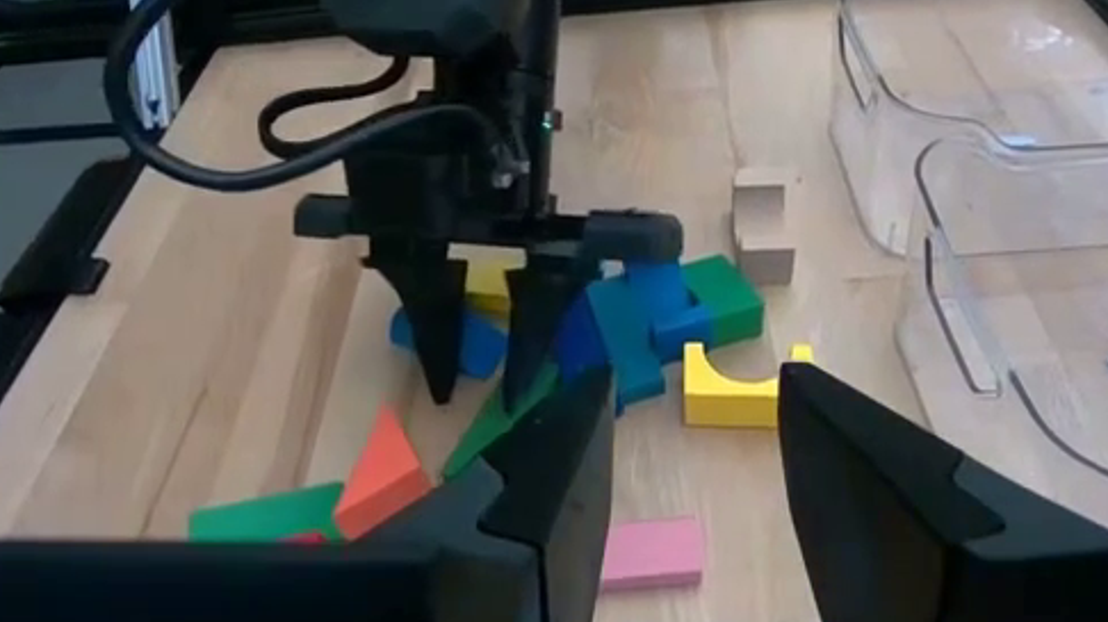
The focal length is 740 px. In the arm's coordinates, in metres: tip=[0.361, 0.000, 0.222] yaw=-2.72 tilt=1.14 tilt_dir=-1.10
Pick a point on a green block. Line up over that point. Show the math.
Green block: at (721, 290)
Going straight down, the gripper lands: below the image
Gap right in the image ~ 0.014 m
Gap up in the image ~ 0.200 m
Image right, in the arm's axes = (cos(yaw), sin(yaw)) = (cos(-2.72), sin(-2.72)) = (-0.912, -0.409)
Image up, in the arm's axes = (-sin(yaw), cos(yaw)) = (0.409, -0.912)
Move = gap right * image right + gap up * image up = 0.014 * (-0.912, -0.409) + 0.200 * (0.409, -0.912) = (0.069, -0.188) m
New position = tip + move = (0.361, 0.000) + (0.069, -0.188) = (0.430, -0.188) m
Length of the move = sqrt(0.069**2 + (-0.188)**2) = 0.200 m
Already lined up (within 0.02 m)? 0.200 >= 0.02, so no
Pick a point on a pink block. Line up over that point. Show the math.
Pink block: at (655, 547)
Going straight down, the gripper lands: below the image
Gap right in the image ~ -0.024 m
Gap up in the image ~ 0.070 m
Image right, in the arm's axes = (cos(yaw), sin(yaw)) = (cos(-2.72), sin(-2.72)) = (-0.912, -0.409)
Image up, in the arm's axes = (-sin(yaw), cos(yaw)) = (0.409, -0.912)
Move = gap right * image right + gap up * image up = -0.024 * (-0.912, -0.409) + 0.070 * (0.409, -0.912) = (0.051, -0.054) m
New position = tip + move = (0.361, 0.000) + (0.051, -0.054) = (0.412, -0.054) m
Length of the move = sqrt(0.051**2 + (-0.054)**2) = 0.074 m
Already lined up (within 0.02 m)? 0.074 >= 0.02, so no
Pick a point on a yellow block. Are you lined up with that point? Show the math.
Yellow block: at (726, 404)
Going straight down, the gripper lands: below the image
Gap right in the image ~ 0.011 m
Gap up in the image ~ 0.131 m
Image right, in the arm's axes = (cos(yaw), sin(yaw)) = (cos(-2.72), sin(-2.72)) = (-0.912, -0.409)
Image up, in the arm's axes = (-sin(yaw), cos(yaw)) = (0.409, -0.912)
Move = gap right * image right + gap up * image up = 0.011 * (-0.912, -0.409) + 0.131 * (0.409, -0.912) = (0.044, -0.124) m
New position = tip + move = (0.361, 0.000) + (0.044, -0.124) = (0.405, -0.124) m
Length of the move = sqrt(0.044**2 + (-0.124)**2) = 0.132 m
Lined up (within 0.02 m)? 0.132 >= 0.02, so no
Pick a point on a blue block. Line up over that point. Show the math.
Blue block: at (618, 315)
Going straight down, the gripper lands: below the image
Gap right in the image ~ -0.040 m
Gap up in the image ~ 0.191 m
Image right, in the arm's axes = (cos(yaw), sin(yaw)) = (cos(-2.72), sin(-2.72)) = (-0.912, -0.409)
Image up, in the arm's axes = (-sin(yaw), cos(yaw)) = (0.409, -0.912)
Move = gap right * image right + gap up * image up = -0.040 * (-0.912, -0.409) + 0.191 * (0.409, -0.912) = (0.115, -0.158) m
New position = tip + move = (0.361, 0.000) + (0.115, -0.158) = (0.476, -0.158) m
Length of the move = sqrt(0.115**2 + (-0.158)**2) = 0.195 m
Already lined up (within 0.02 m)? 0.195 >= 0.02, so no
